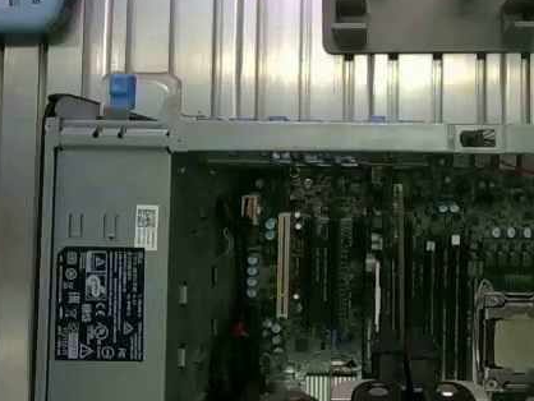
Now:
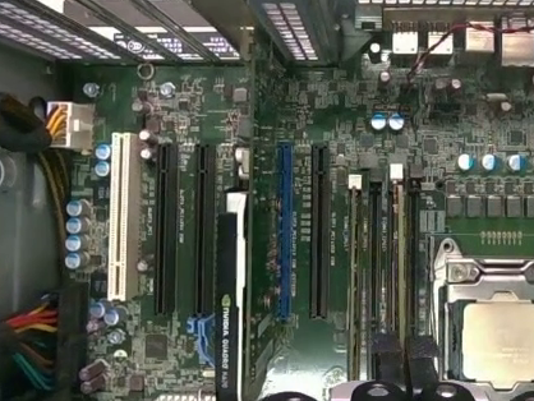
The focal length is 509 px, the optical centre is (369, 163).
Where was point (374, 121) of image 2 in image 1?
[440, 207]
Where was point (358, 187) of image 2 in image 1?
[432, 249]
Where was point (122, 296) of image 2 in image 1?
[285, 315]
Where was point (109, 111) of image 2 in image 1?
[269, 196]
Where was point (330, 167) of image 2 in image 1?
[412, 234]
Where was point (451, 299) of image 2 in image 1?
[487, 317]
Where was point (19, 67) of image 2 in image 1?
[229, 176]
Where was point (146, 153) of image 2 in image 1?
[299, 226]
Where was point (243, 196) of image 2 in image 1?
[377, 261]
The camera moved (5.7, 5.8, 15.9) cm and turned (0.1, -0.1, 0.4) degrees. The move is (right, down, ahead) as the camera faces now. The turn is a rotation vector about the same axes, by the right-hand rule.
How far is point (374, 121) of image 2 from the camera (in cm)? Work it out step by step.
Match in image 1: (440, 207)
Lens distortion: small
With the camera's turn undone = (440, 207) rotated by (-0.1, 0.1, -0.4) degrees = (441, 207)
Shift in y = 207 - 121 = 86 px
Pixels from centre = 207 - 163 = 44 px
Depth = (focal length × move down - pixels from centre × move ahead) / shift = (509 × 5.8 - 44 × 15.9) / 86 = (2952.2 - 699.6) / 86 = 2252.6 / 86 = 26.2 cm
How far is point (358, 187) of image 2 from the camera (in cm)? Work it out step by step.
Match in image 1: (432, 249)
Lens distortion: small
With the camera's turn undone = (432, 249) rotated by (-0.1, 0.1, -0.4) degrees = (434, 249)
Shift in x = 434 - 358 = 76 px
Pixels from centre = 434 - 369 = 65 px
Depth = (focal length × move right - pixels from centre × move ahead) / shift = (509 × 5.7 - 65 × 15.9) / 76 = (2901.3 - 1033.5) / 76 = 1867.8 / 76 = 24.6 cm
